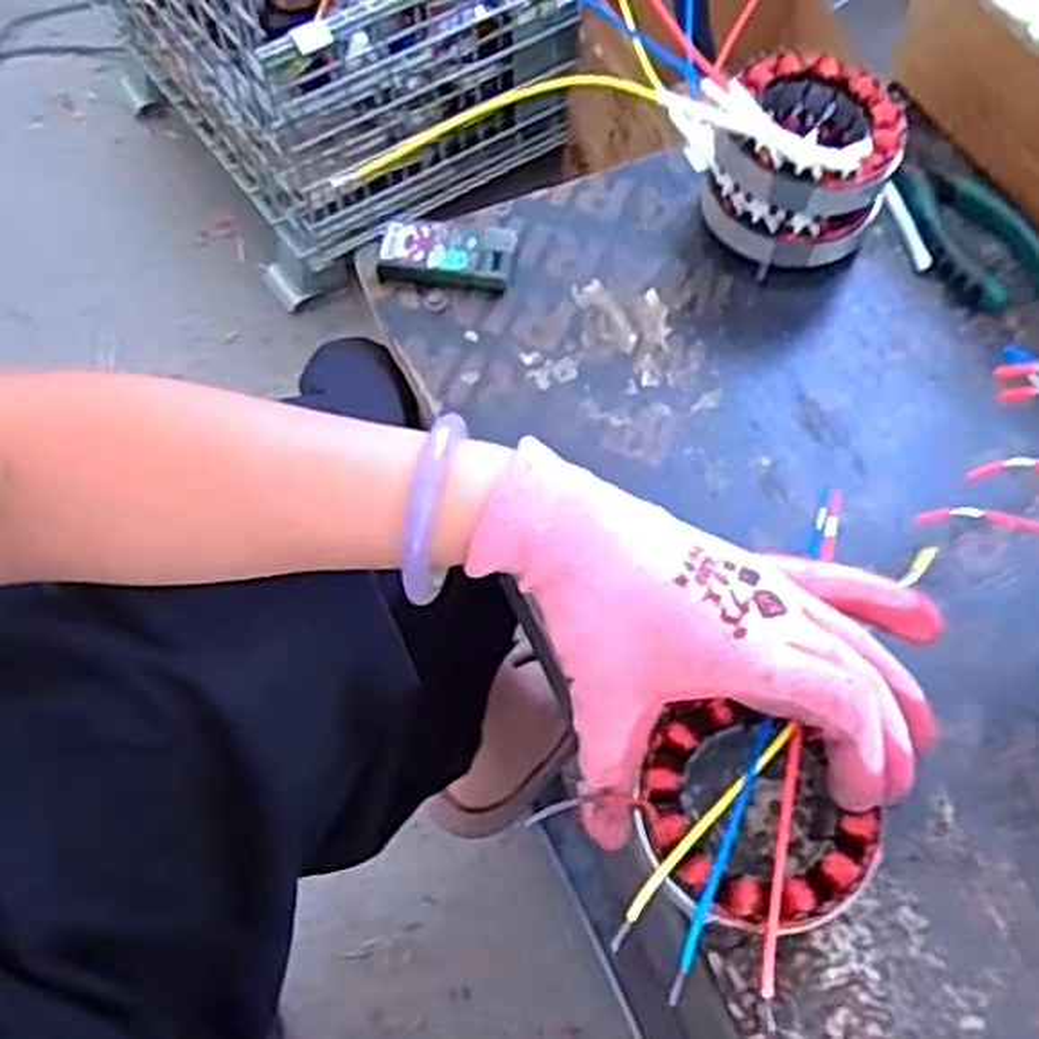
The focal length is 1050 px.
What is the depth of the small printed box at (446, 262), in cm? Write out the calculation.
Opposite edges: (378, 248), (513, 261)
Actual size ≈ 6.9 cm
Size in pixels = √((513 - 378)² + (261 - 248)²) = 136 px
Depth = focal length × actual size / size in pixels = 1050 × 6.9 / 136 = 53.3 cm
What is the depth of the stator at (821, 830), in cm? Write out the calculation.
Opposite edges: (634, 821), (883, 822)
Actual size ≈ 8.8 cm
Size in pixels = √((883 - 634)² + (822 - 821)²) = 249 px
Depth = focal length × actual size / size in pixels = 1050 × 8.8 / 249 = 37.1 cm
